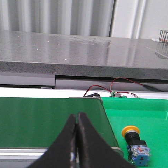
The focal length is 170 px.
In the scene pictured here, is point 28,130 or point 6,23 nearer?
point 28,130

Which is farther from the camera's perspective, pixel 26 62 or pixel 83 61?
pixel 83 61

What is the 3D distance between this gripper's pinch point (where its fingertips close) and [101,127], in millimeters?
208

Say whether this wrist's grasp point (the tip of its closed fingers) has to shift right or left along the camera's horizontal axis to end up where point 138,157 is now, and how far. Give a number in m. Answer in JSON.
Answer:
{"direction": "right", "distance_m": 0.100}

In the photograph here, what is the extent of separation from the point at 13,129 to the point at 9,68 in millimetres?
293

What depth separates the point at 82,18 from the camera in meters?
1.076

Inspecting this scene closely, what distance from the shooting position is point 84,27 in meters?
1.091

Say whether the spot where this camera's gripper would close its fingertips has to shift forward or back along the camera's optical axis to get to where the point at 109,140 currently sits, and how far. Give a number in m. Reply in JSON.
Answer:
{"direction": "forward", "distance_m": 0.170}

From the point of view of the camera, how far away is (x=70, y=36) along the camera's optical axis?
1.027 m

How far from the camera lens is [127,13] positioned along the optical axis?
1.079m

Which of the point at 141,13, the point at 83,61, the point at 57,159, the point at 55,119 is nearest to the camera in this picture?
the point at 57,159

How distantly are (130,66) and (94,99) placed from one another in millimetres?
238

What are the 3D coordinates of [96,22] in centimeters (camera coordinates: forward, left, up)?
(108.5, -8.0, 38.9)

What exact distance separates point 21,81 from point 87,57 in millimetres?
248

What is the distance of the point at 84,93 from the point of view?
22.64 inches

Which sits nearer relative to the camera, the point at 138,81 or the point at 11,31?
the point at 138,81

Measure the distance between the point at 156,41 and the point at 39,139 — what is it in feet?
3.384

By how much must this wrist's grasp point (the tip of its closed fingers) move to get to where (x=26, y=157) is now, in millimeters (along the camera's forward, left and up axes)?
(139, 83, -79)

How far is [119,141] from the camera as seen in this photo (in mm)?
388

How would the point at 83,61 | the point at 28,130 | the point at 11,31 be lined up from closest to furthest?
1. the point at 28,130
2. the point at 83,61
3. the point at 11,31

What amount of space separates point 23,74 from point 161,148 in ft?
1.416

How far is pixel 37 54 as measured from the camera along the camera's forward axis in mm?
621

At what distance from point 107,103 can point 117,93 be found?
9.5cm

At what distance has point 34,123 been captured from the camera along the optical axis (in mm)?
307

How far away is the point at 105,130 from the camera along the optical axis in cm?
30.9

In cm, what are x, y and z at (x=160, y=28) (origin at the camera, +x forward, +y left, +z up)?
(115.4, -49.9, 36.6)

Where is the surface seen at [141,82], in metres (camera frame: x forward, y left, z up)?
(0.615, -0.200, 0.005)
